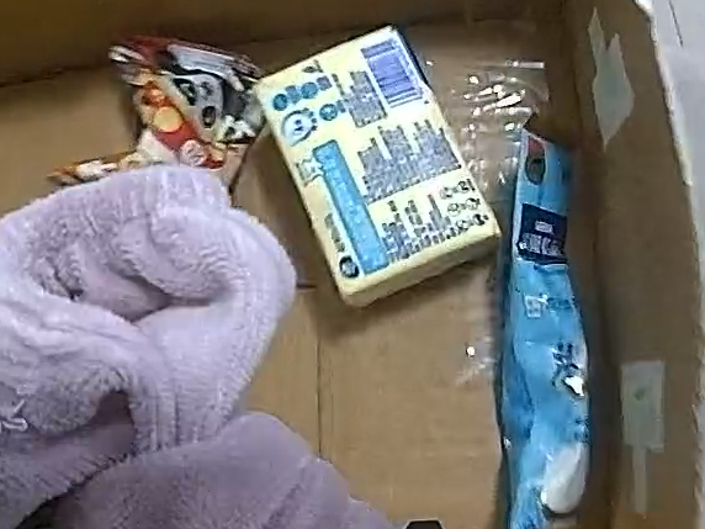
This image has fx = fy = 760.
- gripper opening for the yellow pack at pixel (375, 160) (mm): 63
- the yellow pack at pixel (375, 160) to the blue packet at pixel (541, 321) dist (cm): 9
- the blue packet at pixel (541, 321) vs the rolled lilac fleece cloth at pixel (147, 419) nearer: rolled lilac fleece cloth
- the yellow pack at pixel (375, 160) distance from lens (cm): 28
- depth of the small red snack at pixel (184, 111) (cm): 31
